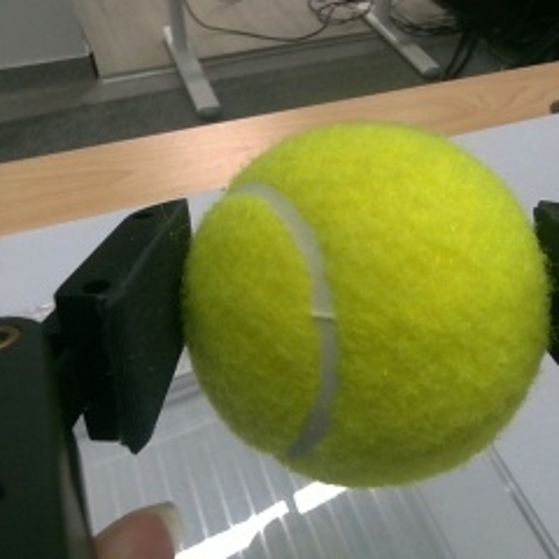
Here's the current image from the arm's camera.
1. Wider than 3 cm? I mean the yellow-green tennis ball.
yes
